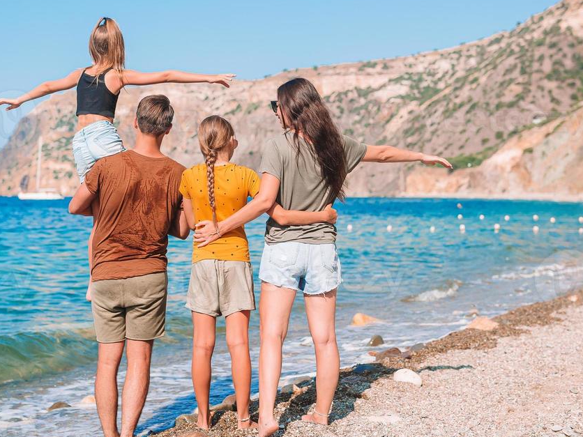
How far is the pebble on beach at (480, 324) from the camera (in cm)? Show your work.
Endpoints: (469, 322), (498, 326)
True size ≈ 35.6 cm
Size in the image = √((498 - 469)² + (326 - 322)²) = 29 px
Focal length ≈ 700 px
Distance from the camera = focal length · true size / size in the image = 700 · 35.6 / 29 = 859.3 cm
